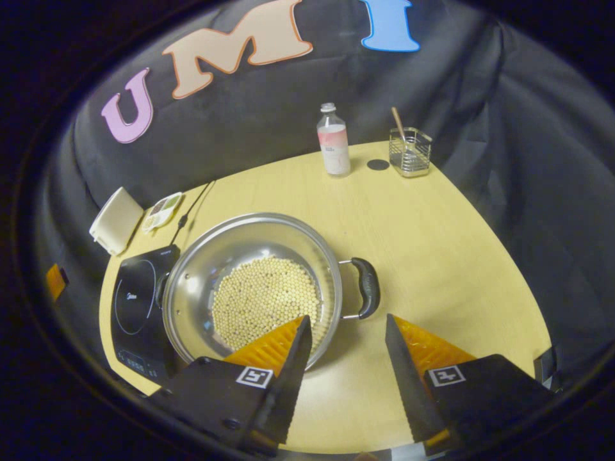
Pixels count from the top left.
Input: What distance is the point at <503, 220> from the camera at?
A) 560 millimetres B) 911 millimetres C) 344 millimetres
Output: A) 560 millimetres
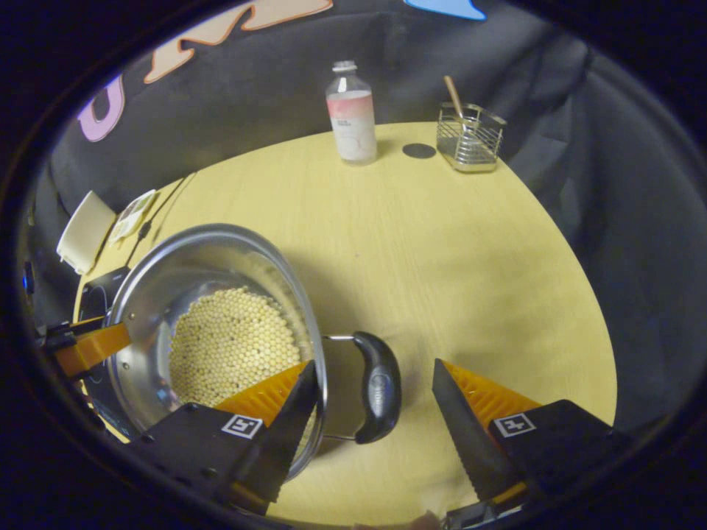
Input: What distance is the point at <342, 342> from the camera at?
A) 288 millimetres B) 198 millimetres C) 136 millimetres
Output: B) 198 millimetres
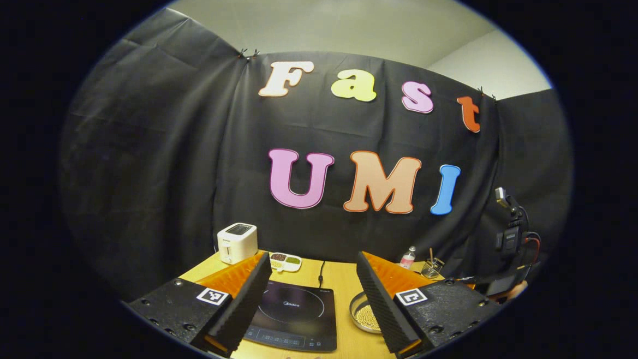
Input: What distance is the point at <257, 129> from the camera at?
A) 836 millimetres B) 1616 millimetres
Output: A) 836 millimetres
